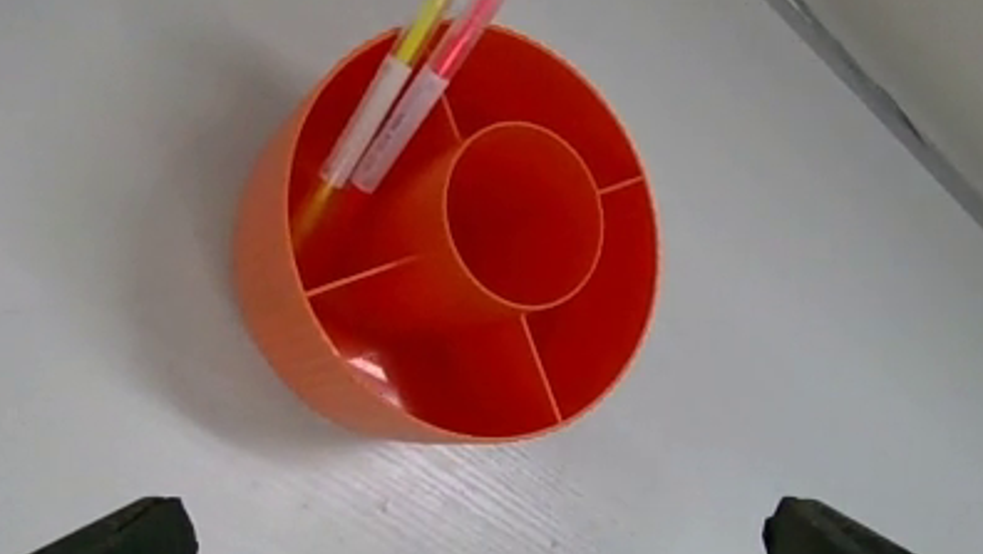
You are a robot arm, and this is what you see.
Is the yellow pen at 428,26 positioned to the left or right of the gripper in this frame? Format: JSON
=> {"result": "left"}
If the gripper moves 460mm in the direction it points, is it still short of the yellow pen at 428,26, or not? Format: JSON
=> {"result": false}
